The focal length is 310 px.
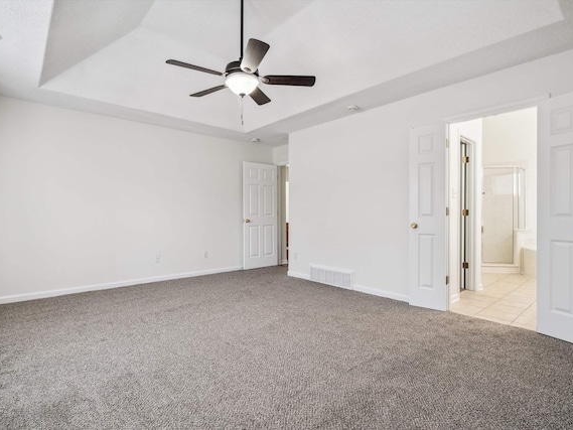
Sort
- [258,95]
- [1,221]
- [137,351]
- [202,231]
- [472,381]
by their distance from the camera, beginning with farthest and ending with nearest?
[202,231]
[1,221]
[258,95]
[137,351]
[472,381]

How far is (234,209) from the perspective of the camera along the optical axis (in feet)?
20.0

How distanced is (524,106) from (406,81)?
1.13m

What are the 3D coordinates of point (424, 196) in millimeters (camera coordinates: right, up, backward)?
(1635, 216, -3720)

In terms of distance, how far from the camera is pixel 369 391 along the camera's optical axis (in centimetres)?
197

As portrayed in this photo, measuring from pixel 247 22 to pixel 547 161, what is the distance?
3393 millimetres

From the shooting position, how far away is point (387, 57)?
3.27 metres

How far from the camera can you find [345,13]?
312 centimetres

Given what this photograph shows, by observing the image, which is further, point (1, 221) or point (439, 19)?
point (1, 221)

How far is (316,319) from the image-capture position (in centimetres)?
328

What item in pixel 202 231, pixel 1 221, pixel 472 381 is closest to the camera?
pixel 472 381

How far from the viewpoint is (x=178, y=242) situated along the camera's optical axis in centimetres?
532

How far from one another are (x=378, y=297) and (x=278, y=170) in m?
3.69

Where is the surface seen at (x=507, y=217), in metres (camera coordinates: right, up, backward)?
(4.31, -0.04, -6.18)

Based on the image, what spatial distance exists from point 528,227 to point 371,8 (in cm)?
553

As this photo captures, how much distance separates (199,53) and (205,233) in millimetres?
2967

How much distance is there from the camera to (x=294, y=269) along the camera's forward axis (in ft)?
18.1

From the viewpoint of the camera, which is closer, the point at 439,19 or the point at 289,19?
the point at 439,19

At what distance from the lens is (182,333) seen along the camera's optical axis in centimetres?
287

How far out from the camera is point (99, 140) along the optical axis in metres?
4.46

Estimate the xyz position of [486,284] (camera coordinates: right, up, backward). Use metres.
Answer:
(3.18, -1.11, -5.02)

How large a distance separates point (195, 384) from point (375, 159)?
346 centimetres

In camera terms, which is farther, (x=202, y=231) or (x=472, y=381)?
(x=202, y=231)
